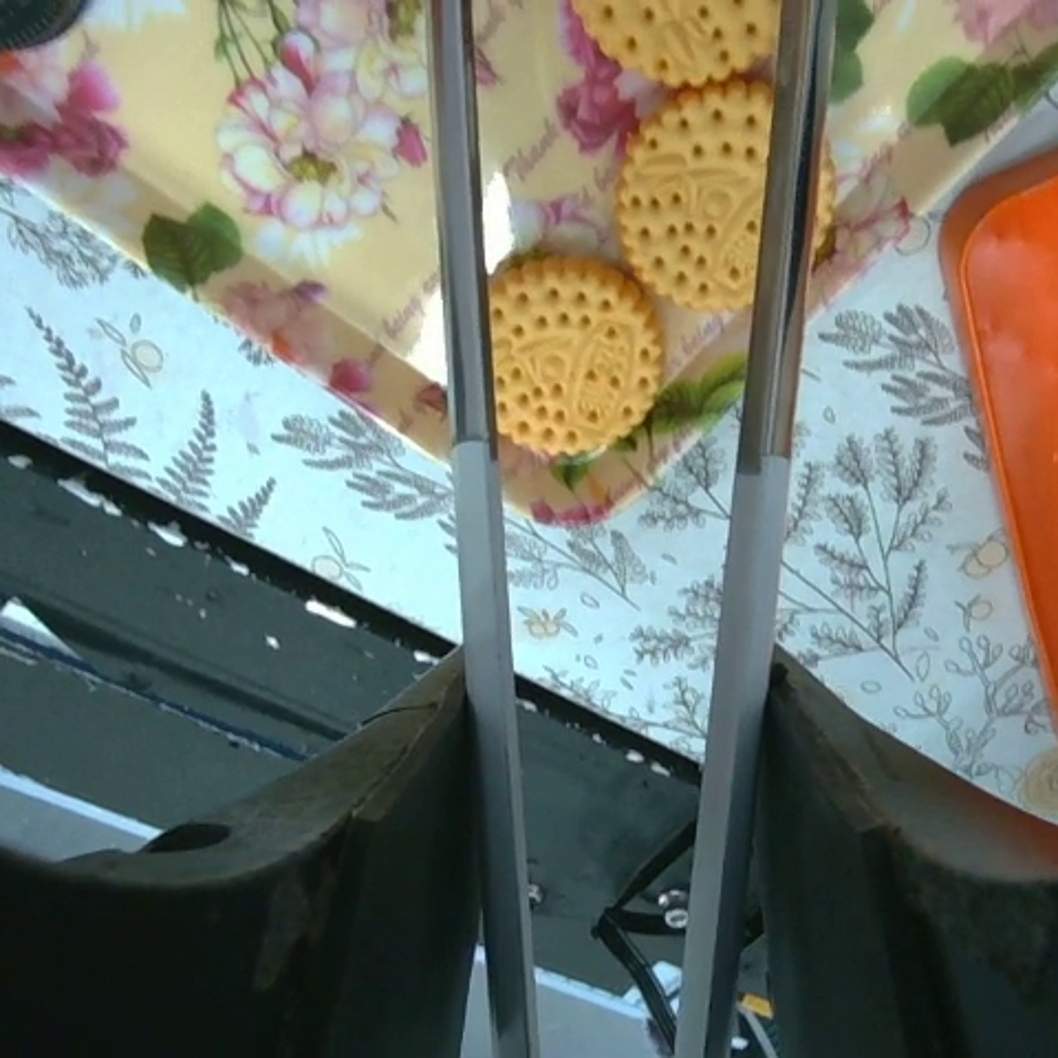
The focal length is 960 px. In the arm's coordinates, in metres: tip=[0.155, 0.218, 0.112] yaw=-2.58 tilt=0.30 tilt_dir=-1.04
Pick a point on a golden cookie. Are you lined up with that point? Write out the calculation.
Golden cookie: pixel (574, 325)
Going straight down, the gripper lands at: (620, 400)
Offset right in the picture ≈ -0.011 m
Offset up in the picture ≈ 0.020 m
Picture right, in the arm's axes = (cos(yaw), sin(yaw)) = (cos(-2.58), sin(-2.58)) = (-0.846, -0.533)
Picture up, in the arm's axes = (-sin(yaw), cos(yaw)) = (0.533, -0.846)
Move = offset right × picture right + offset up × picture up = -0.011 × (-0.846, -0.533) + 0.020 × (0.533, -0.846) = (0.020, -0.011) m
Goal = tip + move = (0.155, 0.218) + (0.020, -0.011) = (0.175, 0.207) m
Distance to move = √(0.020² + (-0.011)²) = 0.023 m
Lined up (within 0.02 m)? 0.023 ≥ 0.02, so no
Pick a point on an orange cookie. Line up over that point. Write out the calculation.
Orange cookie: pixel (684, 42)
Going straight down, the gripper lands at: (620, 400)
Offset right in the picture ≈ 0.013 m
Offset up in the picture ≈ 0.078 m
Picture right, in the arm's axes = (cos(yaw), sin(yaw)) = (cos(-2.58), sin(-2.58)) = (-0.846, -0.533)
Picture up, in the arm's axes = (-sin(yaw), cos(yaw)) = (0.533, -0.846)
Move = offset right × picture right + offset up × picture up = 0.013 × (-0.846, -0.533) + 0.078 × (0.533, -0.846) = (0.031, -0.073) m
Goal = tip + move = (0.155, 0.218) + (0.031, -0.073) = (0.186, 0.145) m
Distance to move = √(0.031² + (-0.073)²) = 0.079 m
Lined up before moving (within 0.02 m)? 0.079 ≥ 0.02, so no
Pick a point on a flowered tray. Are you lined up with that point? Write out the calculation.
Flowered tray: pixel (210, 122)
Going straight down, the gripper lands at: (620, 400)
Offset right in the picture ≈ -0.088 m
Offset up in the picture ≈ 0.063 m
Picture right, in the arm's axes = (cos(yaw), sin(yaw)) = (cos(-2.58), sin(-2.58)) = (-0.846, -0.533)
Picture up, in the arm's axes = (-sin(yaw), cos(yaw)) = (0.533, -0.846)
Move = offset right × picture right + offset up × picture up = -0.088 × (-0.846, -0.533) + 0.063 × (0.533, -0.846) = (0.108, -0.006) m
Goal = tip + move = (0.155, 0.218) + (0.108, -0.006) = (0.263, 0.212) m
Distance to move = √(0.108² + (-0.006)²) = 0.108 m
Lined up (within 0.02 m)? 0.108 ≥ 0.02, so no
